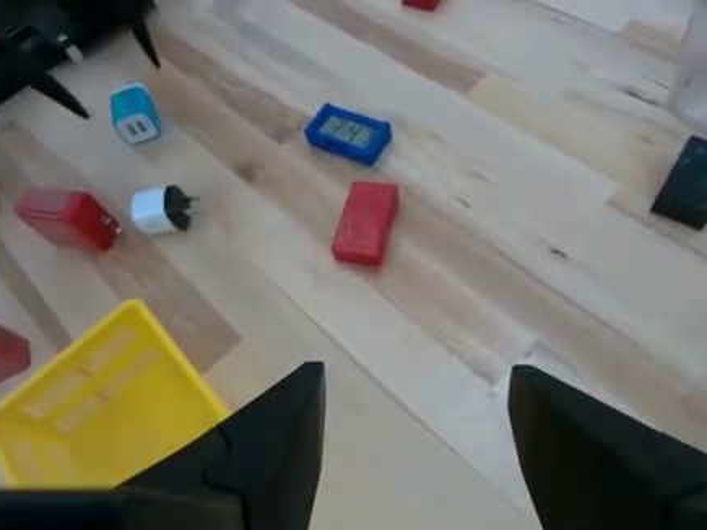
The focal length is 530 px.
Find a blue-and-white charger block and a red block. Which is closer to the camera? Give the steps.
Blue-and-white charger block: pixel (135, 114), depth ≈ 45.2 cm
Red block: pixel (371, 208), depth ≈ 38.1 cm
Depths: 38.1 < 45.2
Closer to the camera: red block
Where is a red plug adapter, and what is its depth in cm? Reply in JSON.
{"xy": [67, 217], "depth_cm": 39.0}
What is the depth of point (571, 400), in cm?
8.6
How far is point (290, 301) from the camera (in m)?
0.38
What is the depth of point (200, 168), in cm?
45.1
